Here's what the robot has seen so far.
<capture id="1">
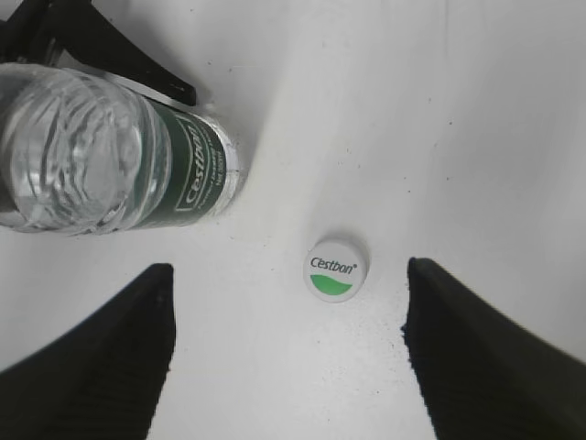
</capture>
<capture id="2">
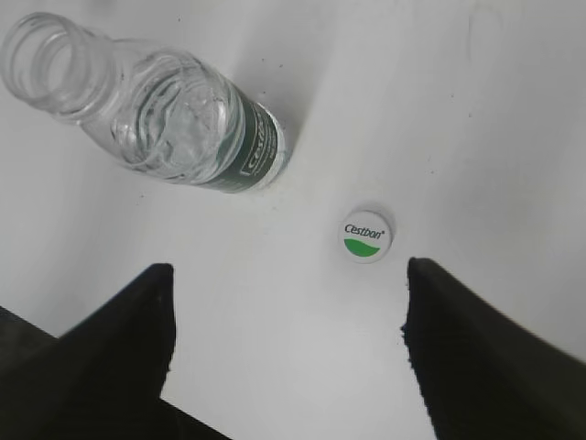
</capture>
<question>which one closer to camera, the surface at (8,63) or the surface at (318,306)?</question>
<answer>the surface at (8,63)</answer>
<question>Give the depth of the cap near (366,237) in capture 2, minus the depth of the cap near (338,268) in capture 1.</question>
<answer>1.5 inches</answer>
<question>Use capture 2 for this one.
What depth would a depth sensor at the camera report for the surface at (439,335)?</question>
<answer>around 3.8 inches</answer>
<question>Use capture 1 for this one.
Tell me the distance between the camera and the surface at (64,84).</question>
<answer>around 5.6 inches</answer>
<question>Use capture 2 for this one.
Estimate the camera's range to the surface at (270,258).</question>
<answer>around 11.6 inches</answer>
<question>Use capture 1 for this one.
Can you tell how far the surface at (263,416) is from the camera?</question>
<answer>around 10.0 inches</answer>
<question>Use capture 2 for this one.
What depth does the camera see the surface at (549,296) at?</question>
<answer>around 9.8 inches</answer>
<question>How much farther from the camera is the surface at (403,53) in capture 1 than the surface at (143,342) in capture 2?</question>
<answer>5.1 inches</answer>
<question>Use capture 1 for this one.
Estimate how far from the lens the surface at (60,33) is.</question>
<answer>around 7.9 inches</answer>
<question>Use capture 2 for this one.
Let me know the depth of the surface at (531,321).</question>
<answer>around 9.9 inches</answer>
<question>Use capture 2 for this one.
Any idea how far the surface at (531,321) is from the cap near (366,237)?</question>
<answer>around 4.0 inches</answer>
